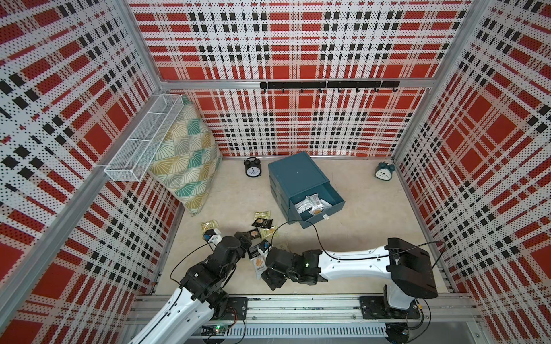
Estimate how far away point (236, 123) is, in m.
1.124
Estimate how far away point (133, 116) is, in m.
0.781
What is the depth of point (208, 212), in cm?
100.9
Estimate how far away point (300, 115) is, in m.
1.087
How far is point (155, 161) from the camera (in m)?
0.761
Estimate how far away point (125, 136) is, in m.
0.716
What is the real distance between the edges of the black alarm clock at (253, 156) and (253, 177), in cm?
11.8
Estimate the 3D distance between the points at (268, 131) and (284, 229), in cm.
54.3
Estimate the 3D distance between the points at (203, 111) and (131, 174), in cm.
53.5
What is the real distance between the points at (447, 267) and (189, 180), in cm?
115.8
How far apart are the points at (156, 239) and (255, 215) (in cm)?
43.1
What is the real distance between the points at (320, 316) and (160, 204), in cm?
80.4
